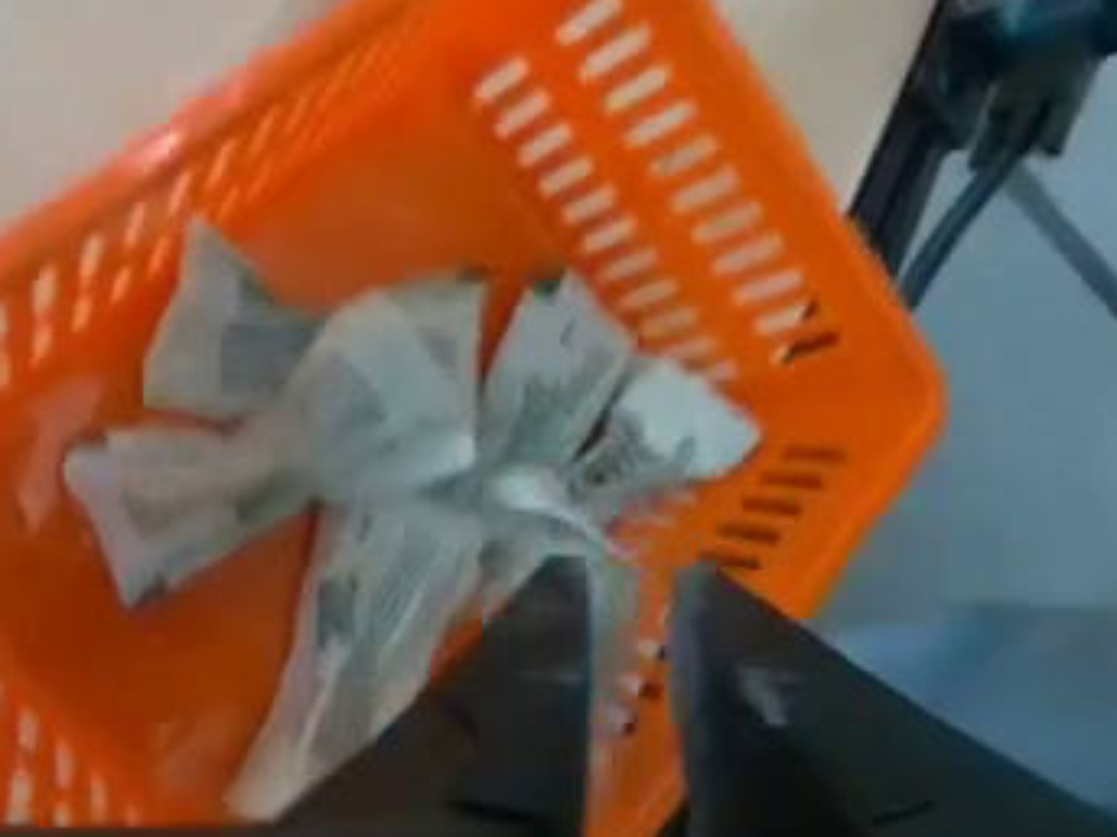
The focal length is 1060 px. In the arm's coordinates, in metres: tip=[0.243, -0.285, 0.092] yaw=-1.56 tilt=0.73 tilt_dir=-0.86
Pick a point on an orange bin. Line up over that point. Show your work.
Orange bin: pixel (516, 118)
Where the gripper would land: (335, 587)
Error right in the image ≈ 0.033 m
Error up in the image ≈ 0.086 m
Image right, in the arm's axes = (cos(yaw), sin(yaw)) = (cos(-1.56), sin(-1.56)) = (0.011, -1.000)
Image up, in the arm's axes = (-sin(yaw), cos(yaw)) = (1.000, 0.011)
Move = error right · image right + error up · image up = 0.033 · (0.011, -1.000) + 0.086 · (1.000, 0.011) = (0.086, -0.032) m
New position = tip + move = (0.243, -0.285) + (0.086, -0.032) = (0.329, -0.317) m
Length of the move = √(0.086² + (-0.032)²) = 0.092 m
Already lined up (within 0.02 m)? 0.092 ≥ 0.02, so no
